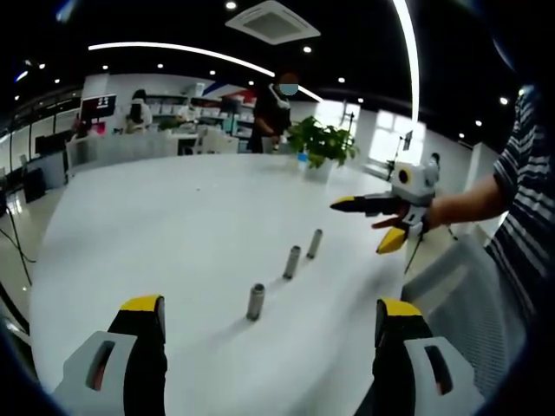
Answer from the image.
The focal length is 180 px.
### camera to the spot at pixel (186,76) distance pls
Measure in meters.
approximately 3.592 meters

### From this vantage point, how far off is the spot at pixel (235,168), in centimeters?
approximately 88.0 centimeters

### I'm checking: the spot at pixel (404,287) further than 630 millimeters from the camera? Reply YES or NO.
NO

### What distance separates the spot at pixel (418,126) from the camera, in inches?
approximately 131.2 inches

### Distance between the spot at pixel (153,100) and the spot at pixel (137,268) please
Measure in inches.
approximately 204.4 inches

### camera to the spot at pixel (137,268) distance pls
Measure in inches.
approximately 8.5 inches

